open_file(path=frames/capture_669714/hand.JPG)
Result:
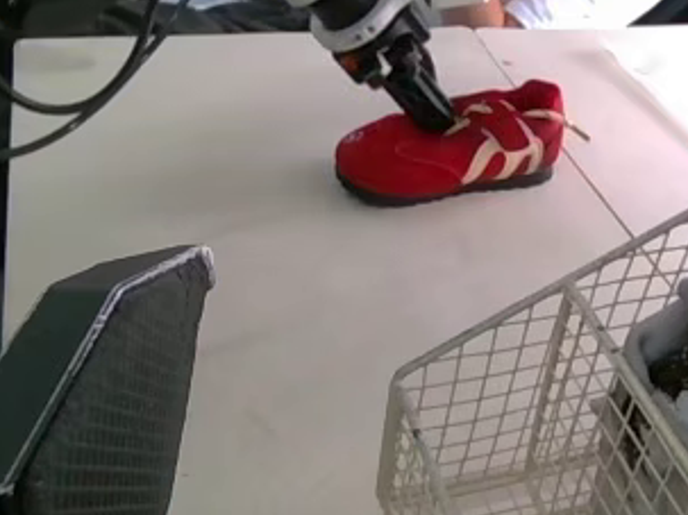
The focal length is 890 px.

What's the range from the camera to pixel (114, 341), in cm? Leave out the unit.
7.8
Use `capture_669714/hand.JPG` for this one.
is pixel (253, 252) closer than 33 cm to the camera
no
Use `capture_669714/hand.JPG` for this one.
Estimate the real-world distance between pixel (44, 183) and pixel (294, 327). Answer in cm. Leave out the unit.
20.8
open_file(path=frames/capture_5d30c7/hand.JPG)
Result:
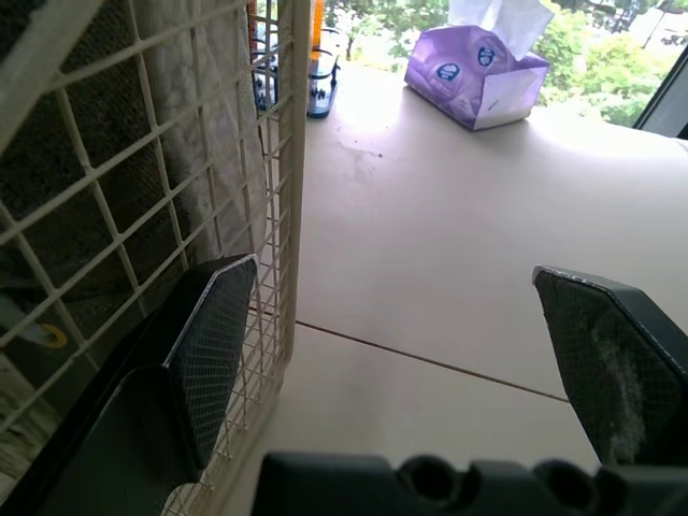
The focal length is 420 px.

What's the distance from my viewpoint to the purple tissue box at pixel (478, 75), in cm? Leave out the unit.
43.2
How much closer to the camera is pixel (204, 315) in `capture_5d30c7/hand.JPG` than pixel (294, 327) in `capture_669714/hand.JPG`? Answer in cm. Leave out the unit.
42.8
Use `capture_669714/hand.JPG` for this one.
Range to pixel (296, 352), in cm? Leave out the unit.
48.4
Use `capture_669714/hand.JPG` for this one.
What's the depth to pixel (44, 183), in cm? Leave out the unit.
59.4
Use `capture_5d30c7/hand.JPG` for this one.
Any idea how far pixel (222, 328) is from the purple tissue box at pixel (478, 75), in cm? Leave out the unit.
43.6
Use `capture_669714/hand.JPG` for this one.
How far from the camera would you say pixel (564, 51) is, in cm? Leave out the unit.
81.9
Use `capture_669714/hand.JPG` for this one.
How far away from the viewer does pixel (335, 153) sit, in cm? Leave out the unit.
59.2
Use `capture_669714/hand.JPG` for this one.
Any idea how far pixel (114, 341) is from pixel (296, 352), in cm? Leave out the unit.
40.8
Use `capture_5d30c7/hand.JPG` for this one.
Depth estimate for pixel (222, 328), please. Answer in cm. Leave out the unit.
8.1
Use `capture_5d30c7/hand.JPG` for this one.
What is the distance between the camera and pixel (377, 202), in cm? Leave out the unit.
34.1
